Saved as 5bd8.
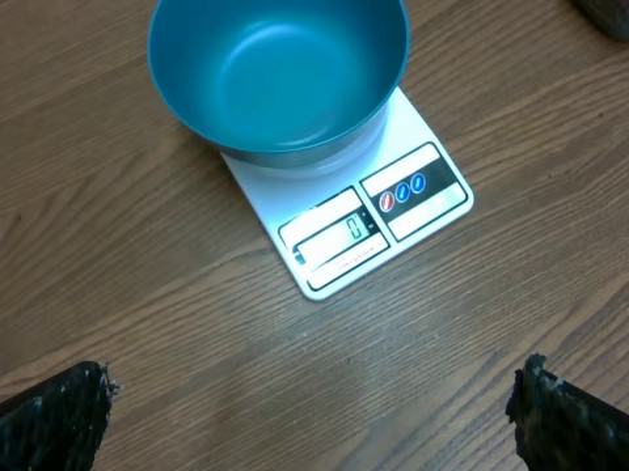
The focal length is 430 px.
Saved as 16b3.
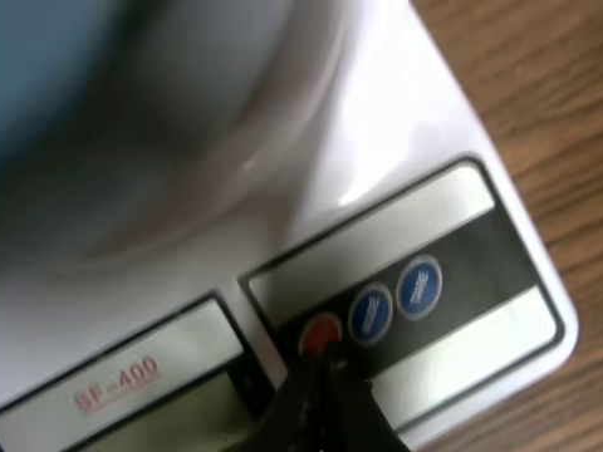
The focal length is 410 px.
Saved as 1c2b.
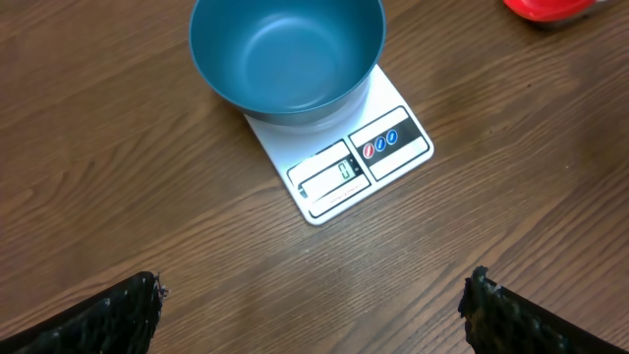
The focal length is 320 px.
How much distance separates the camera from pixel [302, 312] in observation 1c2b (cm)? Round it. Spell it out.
thirty-one centimetres
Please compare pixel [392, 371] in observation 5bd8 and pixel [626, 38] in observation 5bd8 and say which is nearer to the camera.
pixel [392, 371] in observation 5bd8
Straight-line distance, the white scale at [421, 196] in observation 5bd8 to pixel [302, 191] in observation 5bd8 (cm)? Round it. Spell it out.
nine centimetres
